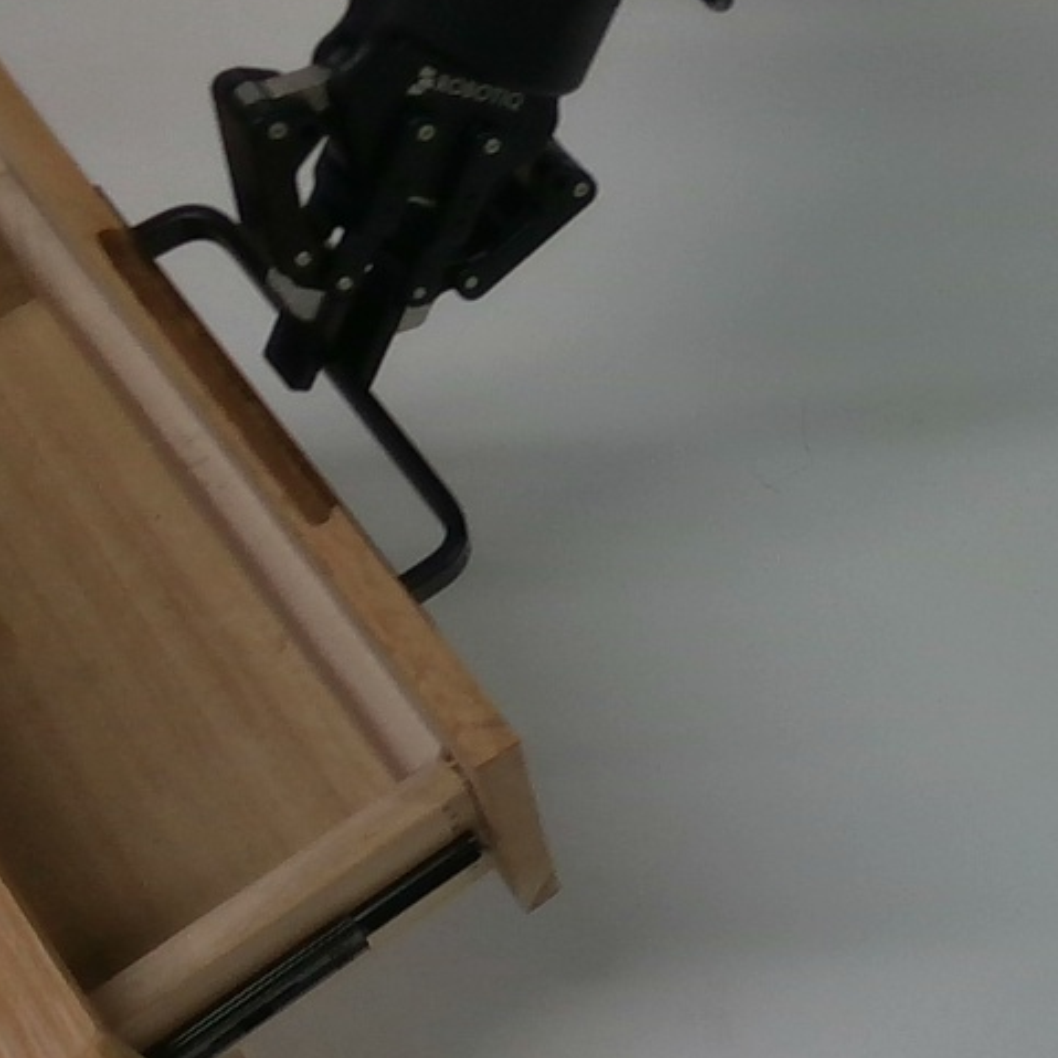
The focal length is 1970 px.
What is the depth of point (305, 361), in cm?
62.6
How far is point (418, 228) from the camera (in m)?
0.623
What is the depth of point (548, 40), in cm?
56.6
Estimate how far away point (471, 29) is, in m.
0.557
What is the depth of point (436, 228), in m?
0.616
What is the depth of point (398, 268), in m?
0.633
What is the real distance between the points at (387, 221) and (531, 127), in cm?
5.5
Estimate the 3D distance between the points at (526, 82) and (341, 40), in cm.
5.7
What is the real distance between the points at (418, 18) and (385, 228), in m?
0.071
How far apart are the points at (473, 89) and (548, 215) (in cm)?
6.0
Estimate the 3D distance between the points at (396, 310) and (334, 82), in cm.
8.8
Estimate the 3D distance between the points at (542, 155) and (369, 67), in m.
0.081
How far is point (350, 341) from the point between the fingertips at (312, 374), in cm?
1.7
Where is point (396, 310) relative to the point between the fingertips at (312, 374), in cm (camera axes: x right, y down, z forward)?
3.0, -2.0, -1.2
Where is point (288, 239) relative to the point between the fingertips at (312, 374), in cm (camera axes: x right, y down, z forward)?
0.7, -3.5, -5.7
